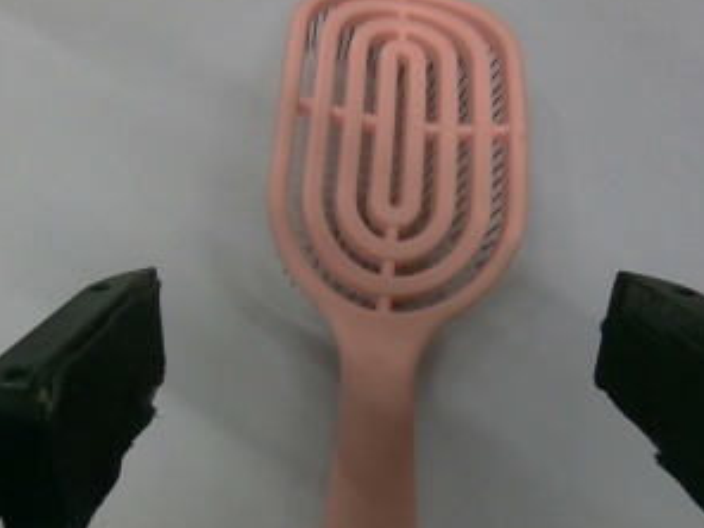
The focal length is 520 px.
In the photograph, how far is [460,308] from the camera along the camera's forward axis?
14.6 cm

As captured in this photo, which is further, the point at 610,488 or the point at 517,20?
the point at 517,20

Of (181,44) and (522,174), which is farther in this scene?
(181,44)

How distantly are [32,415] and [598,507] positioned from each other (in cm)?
16.2

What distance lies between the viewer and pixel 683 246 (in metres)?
0.19

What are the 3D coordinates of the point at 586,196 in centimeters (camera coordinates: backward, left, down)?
(-19.0, -8.4, -2.4)

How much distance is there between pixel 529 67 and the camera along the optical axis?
20.3 cm

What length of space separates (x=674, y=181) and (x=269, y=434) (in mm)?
171

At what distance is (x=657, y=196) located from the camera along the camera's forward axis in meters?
0.19

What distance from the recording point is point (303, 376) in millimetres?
159

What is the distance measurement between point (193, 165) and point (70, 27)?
72 mm

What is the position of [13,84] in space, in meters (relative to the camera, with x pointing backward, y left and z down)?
(-0.173, 0.118, -0.062)

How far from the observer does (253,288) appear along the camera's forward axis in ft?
0.54

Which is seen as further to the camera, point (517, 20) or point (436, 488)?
point (517, 20)

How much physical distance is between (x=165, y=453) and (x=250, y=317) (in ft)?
0.15

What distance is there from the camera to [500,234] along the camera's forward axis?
0.486 ft

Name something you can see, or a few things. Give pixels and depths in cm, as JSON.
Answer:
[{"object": "pink plastic vented hairbrush", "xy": [398, 208], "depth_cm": 14.8}]

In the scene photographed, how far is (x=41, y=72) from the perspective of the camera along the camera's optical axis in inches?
6.91
